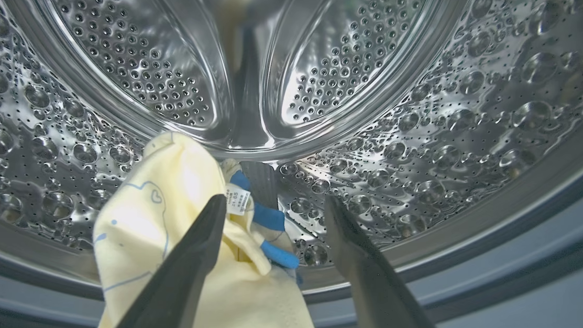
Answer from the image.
Does the grey gasket @ (490, 265) fall at a range of less than 7 centimetres from the camera? Answer yes or no.
No
distance camera point (561, 228)
Roughly is fine. Don't use digits.
Twelve centimetres
From where the camera stands, is point (458, 285) or point (163, 119) closer?
Point (458, 285)
